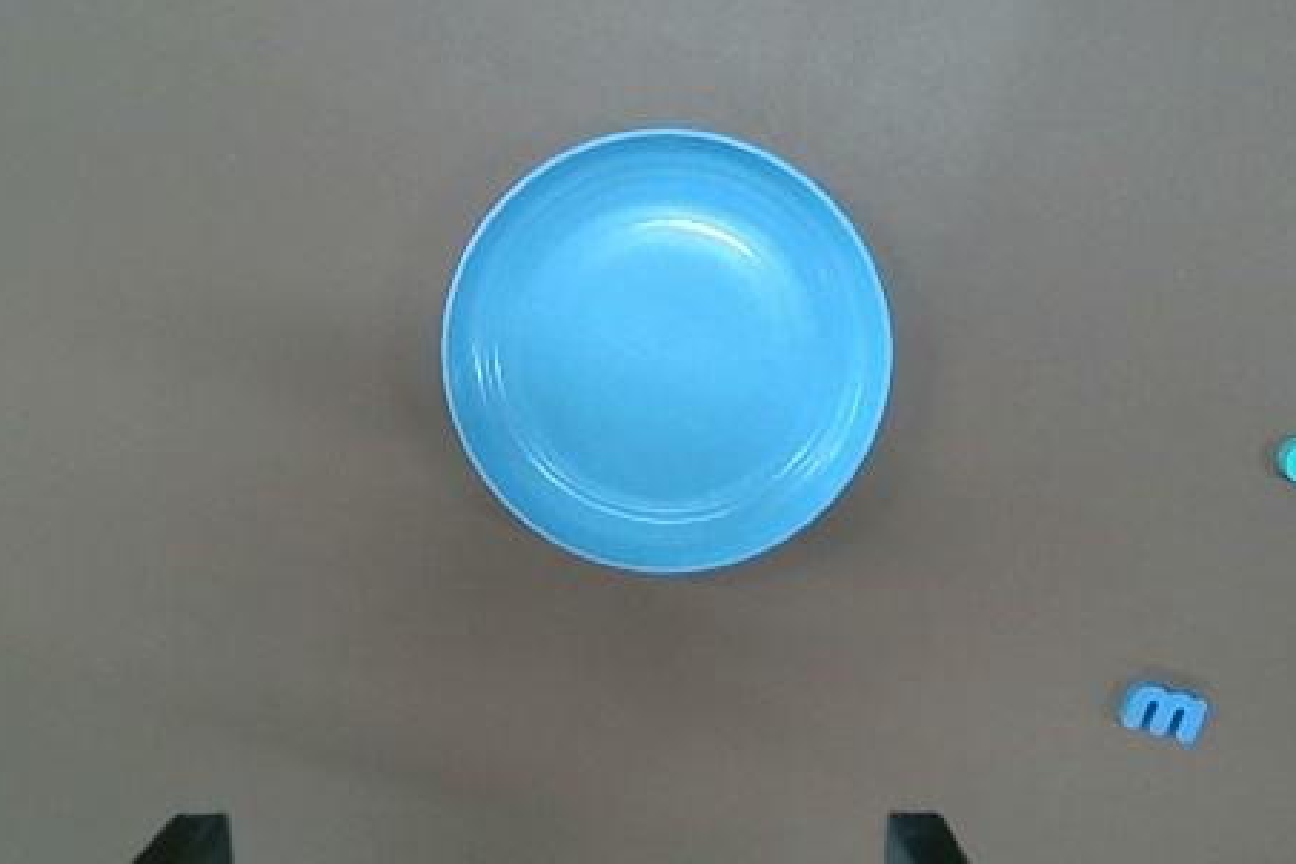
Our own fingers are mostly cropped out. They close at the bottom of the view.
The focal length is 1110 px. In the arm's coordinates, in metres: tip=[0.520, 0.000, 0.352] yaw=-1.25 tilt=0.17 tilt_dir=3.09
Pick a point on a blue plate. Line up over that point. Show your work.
Blue plate: at (665, 350)
Going straight down, the gripper lands at: (657, 366)
Gap right in the picture ≈ 0.003 m
Gap up in the picture ≈ 0.007 m
Picture right, in the arm's axes = (cos(yaw), sin(yaw)) = (cos(-1.25), sin(-1.25)) = (0.315, -0.949)
Picture up, in the arm's axes = (-sin(yaw), cos(yaw)) = (0.949, 0.315)
Move = gap right · picture right + gap up · picture up = 0.003 · (0.315, -0.949) + 0.007 · (0.949, 0.315) = (0.008, -0.001) m
Goal = tip + move = (0.520, 0.000) + (0.008, -0.001) = (0.528, -0.001) m
Length of the move = √(0.008² + (-0.001)²) = 0.008 m
Lined up before the move (within 0.02 m)? 0.008 < 0.02, so yes
